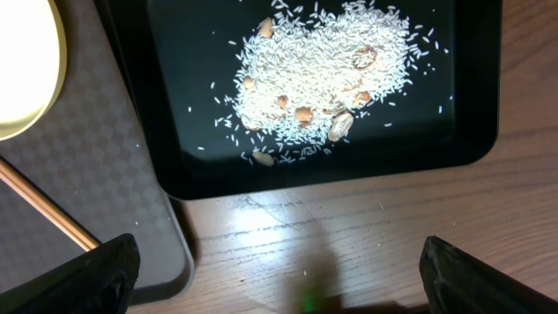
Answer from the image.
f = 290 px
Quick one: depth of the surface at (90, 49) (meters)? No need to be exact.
I'd estimate 0.25 m.
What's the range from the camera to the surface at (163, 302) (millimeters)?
Somewhere near 311 mm.
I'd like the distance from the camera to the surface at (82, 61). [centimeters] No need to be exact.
Roughly 25 cm from the viewpoint.
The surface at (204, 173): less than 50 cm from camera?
yes
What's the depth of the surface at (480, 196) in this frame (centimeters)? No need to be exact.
The depth is 27 cm.
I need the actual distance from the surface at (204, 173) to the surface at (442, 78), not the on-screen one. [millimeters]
I'd say 228 mm.
